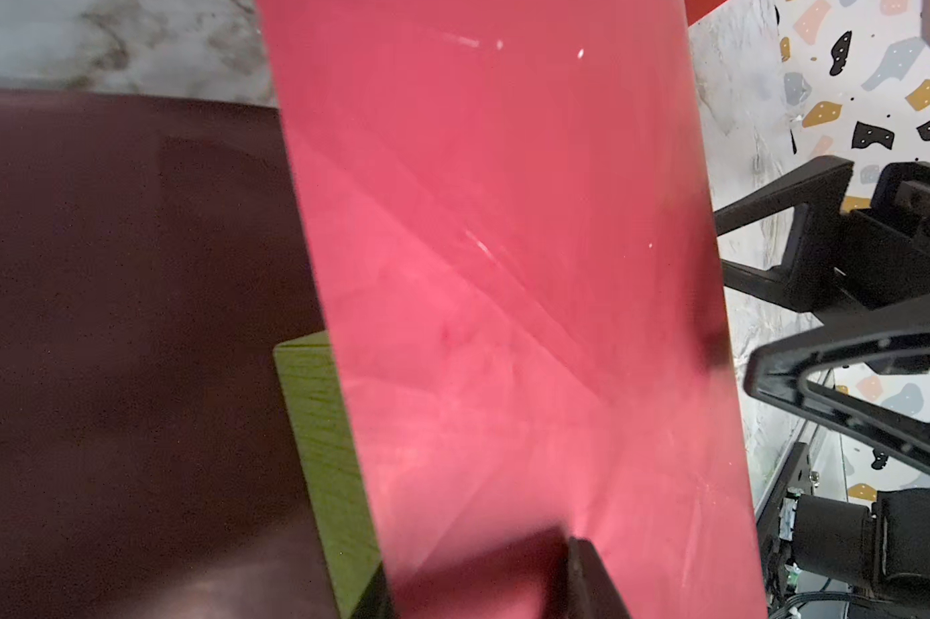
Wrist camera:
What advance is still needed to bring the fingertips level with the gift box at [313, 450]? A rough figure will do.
approx. 3cm

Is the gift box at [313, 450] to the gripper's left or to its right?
left

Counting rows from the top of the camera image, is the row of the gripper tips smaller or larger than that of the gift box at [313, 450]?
larger

